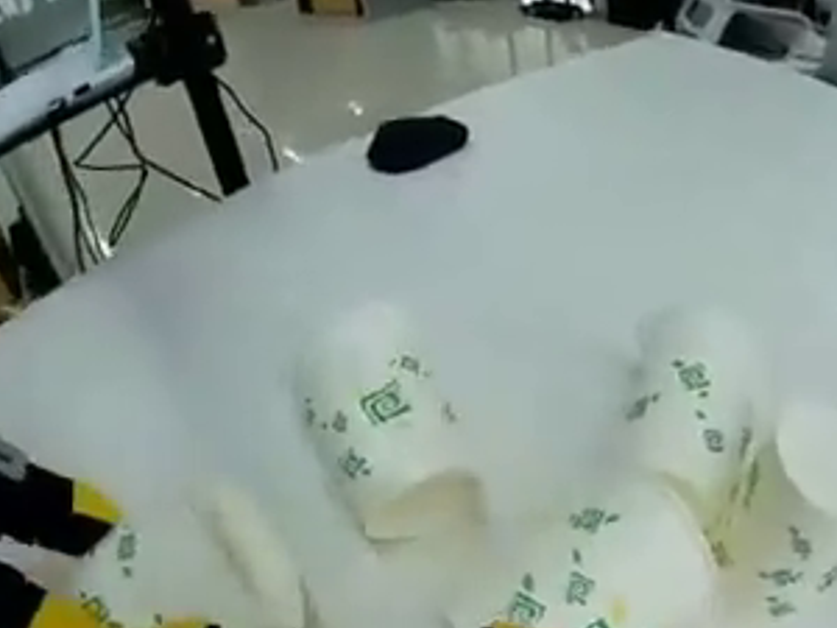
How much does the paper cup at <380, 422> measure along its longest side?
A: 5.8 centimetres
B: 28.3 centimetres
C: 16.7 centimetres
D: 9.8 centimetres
D
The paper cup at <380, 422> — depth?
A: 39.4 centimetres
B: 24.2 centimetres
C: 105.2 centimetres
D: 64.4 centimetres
B
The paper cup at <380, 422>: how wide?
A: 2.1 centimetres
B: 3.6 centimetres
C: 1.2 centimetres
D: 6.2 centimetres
D
